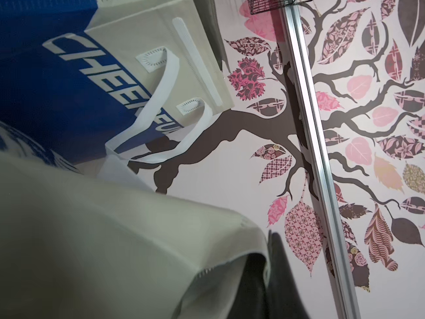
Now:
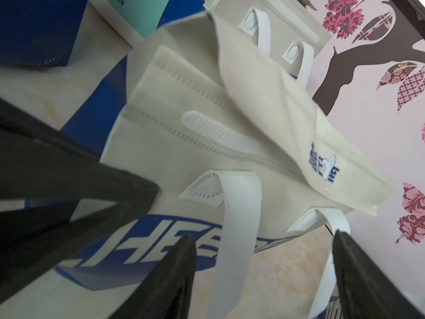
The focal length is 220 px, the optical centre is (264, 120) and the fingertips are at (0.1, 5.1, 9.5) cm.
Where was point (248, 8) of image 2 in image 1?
[159, 45]
